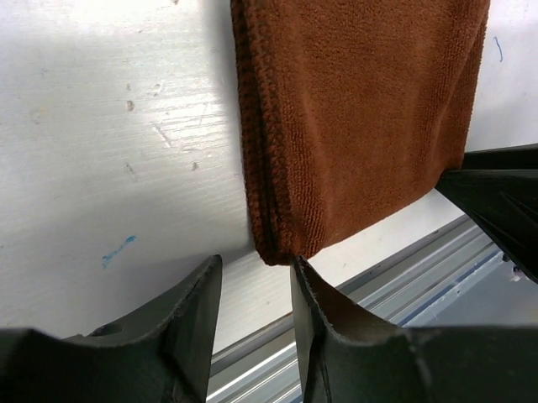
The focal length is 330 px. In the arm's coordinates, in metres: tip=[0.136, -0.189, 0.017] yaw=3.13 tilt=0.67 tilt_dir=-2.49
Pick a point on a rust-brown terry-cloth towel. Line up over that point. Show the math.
Rust-brown terry-cloth towel: pixel (357, 87)
Spot straight below the gripper: (244, 246)
Offset right in the picture ≈ 0.053 m
Offset up in the picture ≈ 0.071 m
Picture right, in the arm's axes = (cos(yaw), sin(yaw)) = (cos(3.13), sin(3.13)) = (-1.000, 0.012)
Picture up, in the arm's axes = (-sin(yaw), cos(yaw)) = (-0.012, -1.000)
Move = offset right * picture right + offset up * picture up = 0.053 * (-1.000, 0.012) + 0.071 * (-0.012, -1.000) = (-0.054, -0.070) m
Target = tip + move = (0.136, -0.189) + (-0.054, -0.070) = (0.082, -0.259) m
Distance to move = sqrt((-0.054)^2 + (-0.070)^2) = 0.088 m
Lined up before moving (within 0.02 m)? 0.088 >= 0.02, so no
